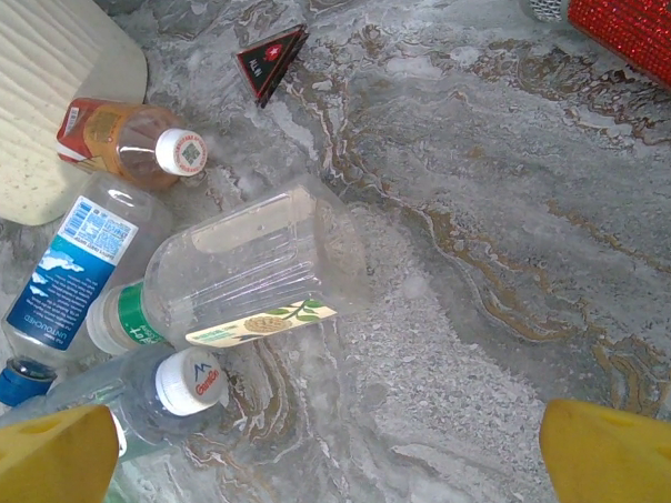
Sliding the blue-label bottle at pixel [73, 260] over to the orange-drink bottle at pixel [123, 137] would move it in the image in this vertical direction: up.
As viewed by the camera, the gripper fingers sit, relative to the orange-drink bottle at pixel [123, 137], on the right.
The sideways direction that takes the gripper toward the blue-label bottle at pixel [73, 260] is left.
